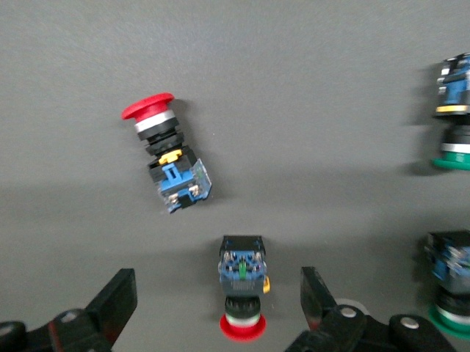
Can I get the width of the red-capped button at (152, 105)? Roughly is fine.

1 cm.

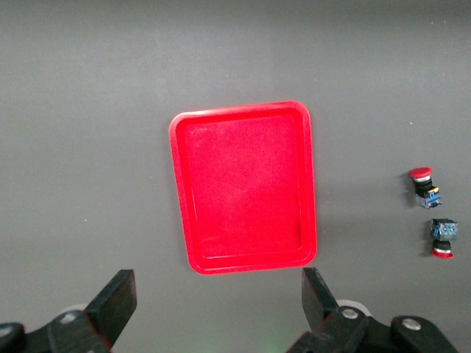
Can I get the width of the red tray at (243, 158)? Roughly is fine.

27 cm.

